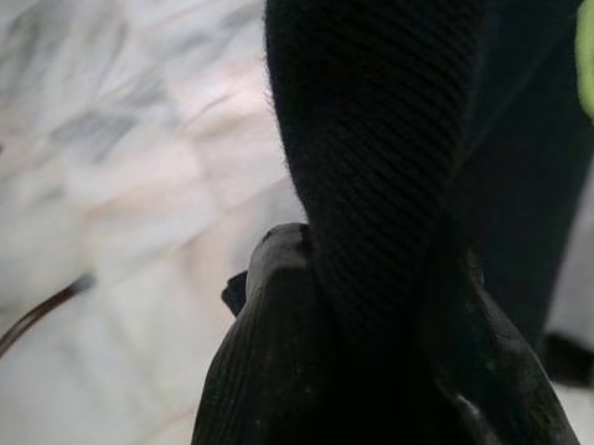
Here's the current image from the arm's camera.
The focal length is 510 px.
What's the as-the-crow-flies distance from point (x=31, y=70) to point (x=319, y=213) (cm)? I'd say 115.1 cm.
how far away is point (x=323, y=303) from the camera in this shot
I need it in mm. I'd estimate 61 mm.
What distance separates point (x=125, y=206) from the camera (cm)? Roughly 90.3 cm from the viewpoint.
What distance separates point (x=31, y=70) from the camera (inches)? 40.6 in from the camera.
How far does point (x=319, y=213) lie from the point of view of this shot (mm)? Somewhere near 61 mm.
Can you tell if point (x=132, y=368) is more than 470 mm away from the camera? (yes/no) yes
